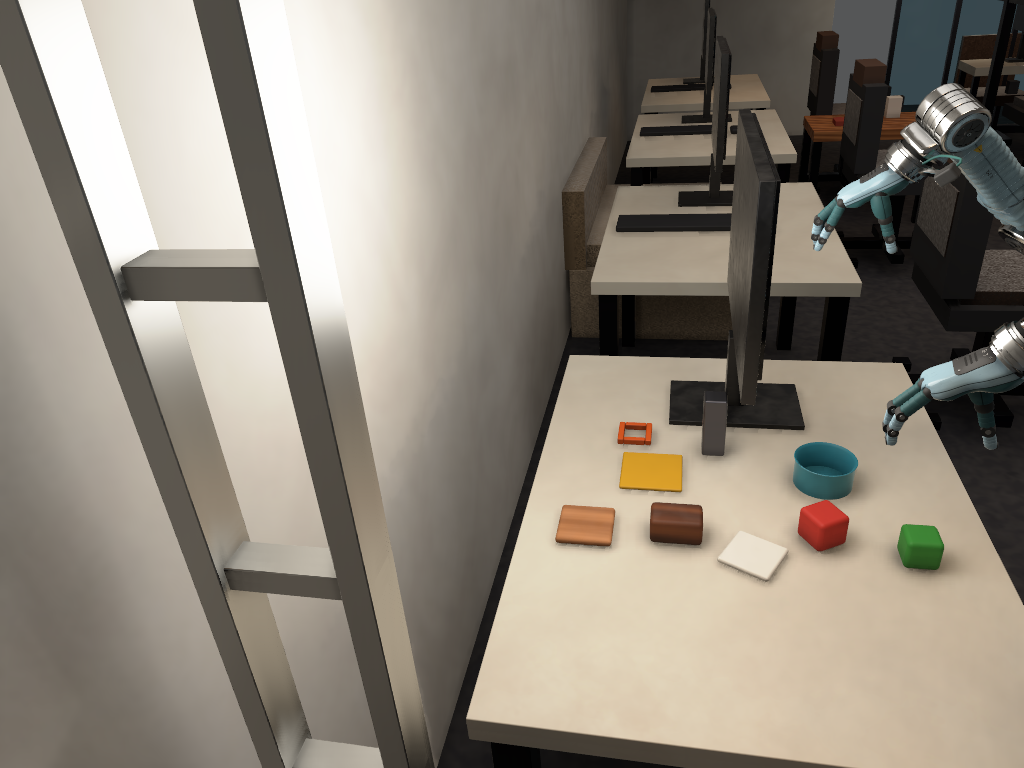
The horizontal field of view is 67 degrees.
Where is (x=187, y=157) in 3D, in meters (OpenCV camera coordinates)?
(-0.348, -0.243, 0.824)

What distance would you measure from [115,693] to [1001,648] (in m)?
1.147

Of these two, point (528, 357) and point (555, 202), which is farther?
point (555, 202)

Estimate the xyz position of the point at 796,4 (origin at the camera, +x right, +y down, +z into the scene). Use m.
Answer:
(2.439, -3.254, 6.584)

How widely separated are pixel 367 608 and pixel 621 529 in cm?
77.0

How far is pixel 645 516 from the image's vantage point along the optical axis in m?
1.414

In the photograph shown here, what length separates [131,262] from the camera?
0.582m

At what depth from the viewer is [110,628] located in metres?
0.733

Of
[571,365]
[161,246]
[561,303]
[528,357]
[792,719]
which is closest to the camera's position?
[161,246]

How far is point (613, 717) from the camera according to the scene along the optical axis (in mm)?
1052

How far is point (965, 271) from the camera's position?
2.504 meters

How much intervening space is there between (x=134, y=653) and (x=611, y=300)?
192.1cm

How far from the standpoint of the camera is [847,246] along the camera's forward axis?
4290 mm

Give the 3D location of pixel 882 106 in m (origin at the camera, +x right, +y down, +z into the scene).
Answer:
(1.806, -1.352, 3.743)

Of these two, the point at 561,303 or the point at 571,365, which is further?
the point at 561,303

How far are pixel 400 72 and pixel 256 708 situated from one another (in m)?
1.117

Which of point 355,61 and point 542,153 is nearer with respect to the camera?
point 355,61

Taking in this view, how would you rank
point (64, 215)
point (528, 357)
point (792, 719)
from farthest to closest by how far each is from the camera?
point (528, 357) > point (792, 719) > point (64, 215)

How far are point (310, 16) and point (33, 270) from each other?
2.066ft

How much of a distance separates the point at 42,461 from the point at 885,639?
110.7cm

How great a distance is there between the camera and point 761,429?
1633mm

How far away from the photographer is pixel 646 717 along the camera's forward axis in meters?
1.048

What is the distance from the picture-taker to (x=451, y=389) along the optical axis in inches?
72.04
